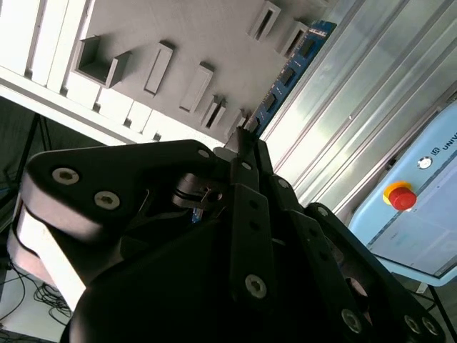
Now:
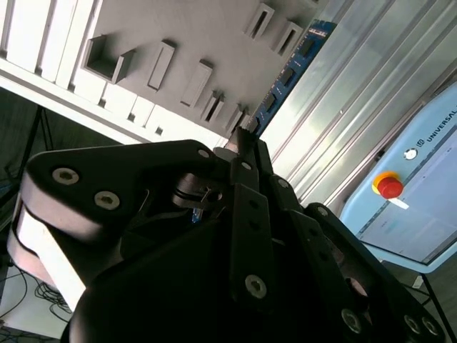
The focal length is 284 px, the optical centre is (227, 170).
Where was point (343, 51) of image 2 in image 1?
[354, 54]
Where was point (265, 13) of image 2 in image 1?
[270, 12]
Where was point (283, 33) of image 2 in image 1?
[290, 34]
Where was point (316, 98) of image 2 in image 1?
[324, 103]
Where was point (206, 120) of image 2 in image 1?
[207, 126]
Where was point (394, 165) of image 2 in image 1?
[407, 174]
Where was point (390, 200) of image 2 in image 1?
[401, 211]
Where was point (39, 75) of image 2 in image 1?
[29, 78]
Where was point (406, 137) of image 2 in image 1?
[420, 145]
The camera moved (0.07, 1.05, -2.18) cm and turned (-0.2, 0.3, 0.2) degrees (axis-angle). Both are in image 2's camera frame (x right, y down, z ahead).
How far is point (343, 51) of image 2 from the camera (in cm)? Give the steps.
Same point in image 1: (354, 54)
Lens distortion: small
Corrected for the turn = (354, 54) rotated by (0.2, -0.3, -0.2) degrees = (352, 53)
Parallax in x = 352 − 343 = 9 px, too small to triangulate
Depth ≈ 33.4 cm
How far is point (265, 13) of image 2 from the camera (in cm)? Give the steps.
Same point in image 1: (270, 12)
Lens distortion: small
Corrected for the turn = (270, 12) rotated by (0.2, -0.3, -0.2) degrees = (268, 11)
Parallax in x = 268 − 265 = 3 px, too small to triangulate
Depth ≈ 29.0 cm
